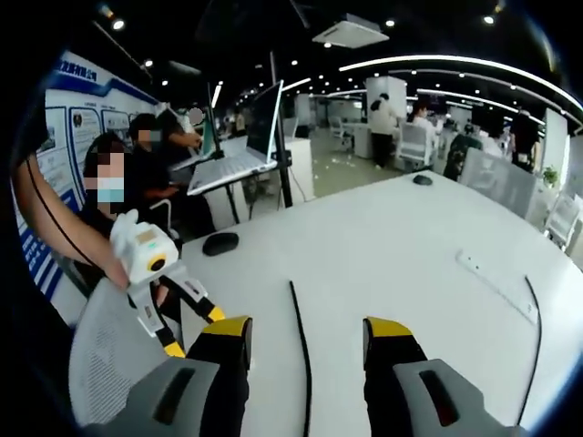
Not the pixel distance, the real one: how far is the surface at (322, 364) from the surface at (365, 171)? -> 3.29 m
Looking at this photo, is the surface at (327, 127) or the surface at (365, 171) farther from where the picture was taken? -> the surface at (327, 127)
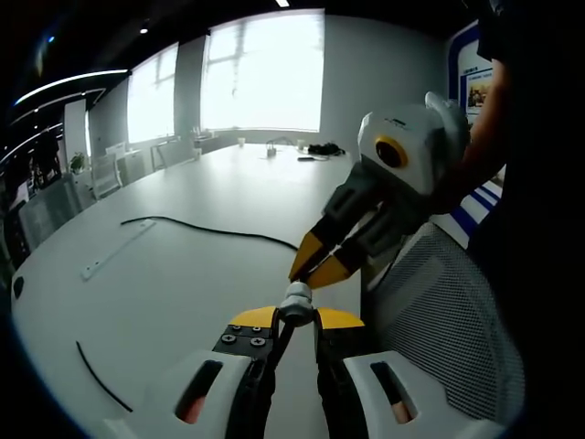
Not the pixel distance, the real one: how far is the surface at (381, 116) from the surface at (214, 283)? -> 0.35 m
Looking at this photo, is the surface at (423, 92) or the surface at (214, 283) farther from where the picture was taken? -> the surface at (423, 92)
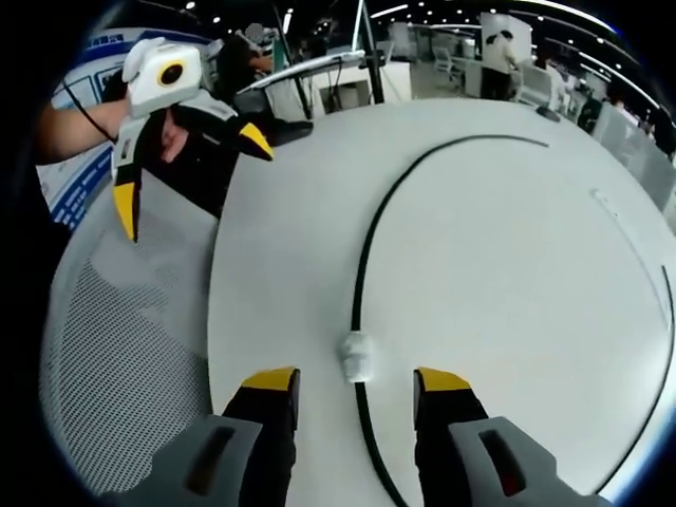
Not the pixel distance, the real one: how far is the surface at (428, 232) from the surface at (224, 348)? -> 0.21 m
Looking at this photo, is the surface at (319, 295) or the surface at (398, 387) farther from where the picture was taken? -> the surface at (319, 295)
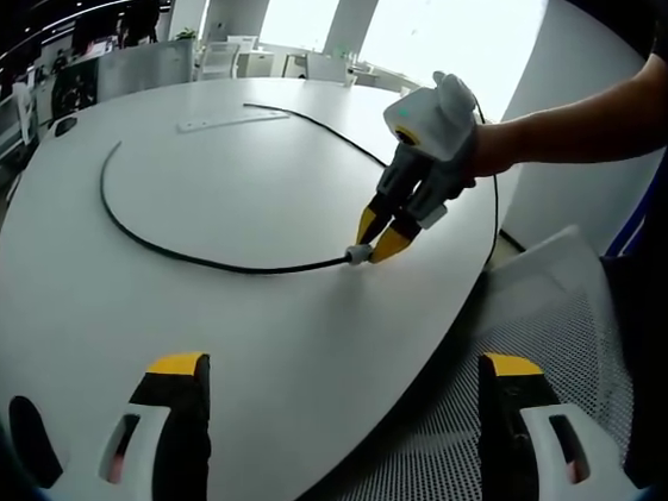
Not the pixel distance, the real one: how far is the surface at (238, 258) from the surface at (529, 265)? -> 0.38 m
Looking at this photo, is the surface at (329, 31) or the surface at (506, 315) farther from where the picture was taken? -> the surface at (329, 31)
